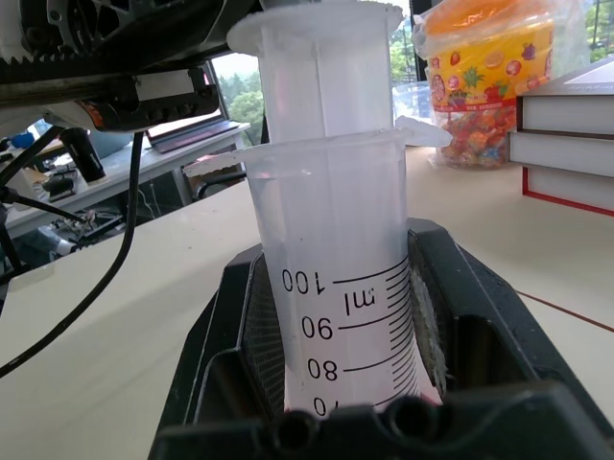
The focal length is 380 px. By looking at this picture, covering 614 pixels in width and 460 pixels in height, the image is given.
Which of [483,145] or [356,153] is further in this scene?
[483,145]

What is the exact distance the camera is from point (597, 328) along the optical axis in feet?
0.731

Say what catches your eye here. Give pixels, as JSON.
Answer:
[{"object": "clear barrel", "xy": [336, 241]}]

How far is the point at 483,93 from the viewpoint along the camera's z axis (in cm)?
43.1

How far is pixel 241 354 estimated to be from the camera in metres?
0.061

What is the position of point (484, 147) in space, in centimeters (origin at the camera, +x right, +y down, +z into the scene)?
(22.3, -10.0, 46.1)

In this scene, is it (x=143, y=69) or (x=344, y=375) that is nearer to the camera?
(x=344, y=375)

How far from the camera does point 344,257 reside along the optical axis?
74 mm

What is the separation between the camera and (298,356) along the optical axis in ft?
0.273

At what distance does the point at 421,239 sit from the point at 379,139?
2.3cm

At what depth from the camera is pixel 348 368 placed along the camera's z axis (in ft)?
0.266

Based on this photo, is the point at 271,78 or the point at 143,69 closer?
the point at 271,78

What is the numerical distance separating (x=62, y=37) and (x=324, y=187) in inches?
4.33

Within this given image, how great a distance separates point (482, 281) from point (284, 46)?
0.056 m

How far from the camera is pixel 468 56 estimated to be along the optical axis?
42.2 centimetres

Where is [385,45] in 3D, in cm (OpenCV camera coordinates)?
(1.6, -3.6, 7.3)

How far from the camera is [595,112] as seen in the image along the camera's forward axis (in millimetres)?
299

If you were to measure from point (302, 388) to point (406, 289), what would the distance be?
0.106ft
